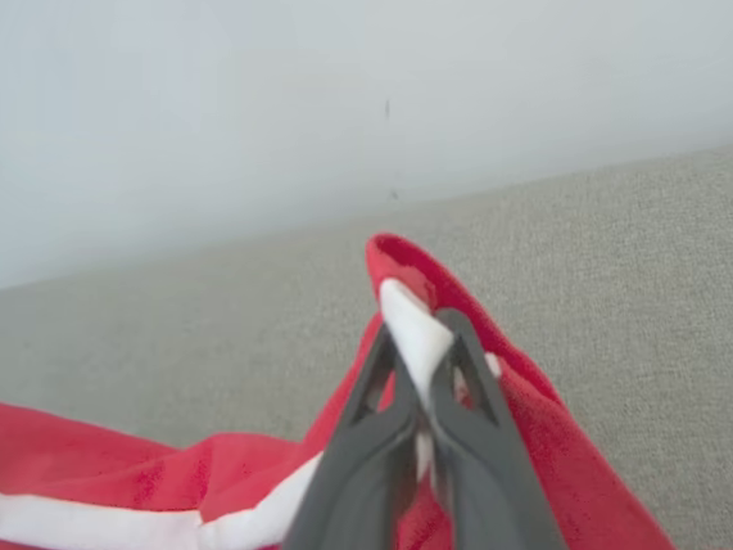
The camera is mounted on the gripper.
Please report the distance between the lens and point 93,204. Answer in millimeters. I'd estimate 728 millimeters.
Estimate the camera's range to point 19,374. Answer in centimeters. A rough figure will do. Approximately 50 centimeters.
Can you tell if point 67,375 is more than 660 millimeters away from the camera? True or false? False.
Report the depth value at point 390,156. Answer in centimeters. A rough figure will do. 60 centimeters.
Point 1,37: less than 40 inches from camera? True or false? True.
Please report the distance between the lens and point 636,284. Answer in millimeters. It's roughly 306 millimeters from the lens.
